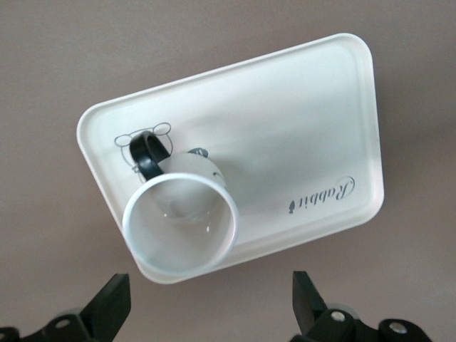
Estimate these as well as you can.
Quick one: in the image, is the cup right of the tray @ [283, 119] or left of it?
a. left
b. right
a

State whether the gripper appears to the left or right of the black loop handle in the photo.
a. right
b. left
a

which vertical way in the frame should the gripper move to line up with the tray @ [283, 119]?
a. up
b. down
a

To be placed on the cup, does the black loop handle have to go down or up in the frame?
a. down
b. up
a

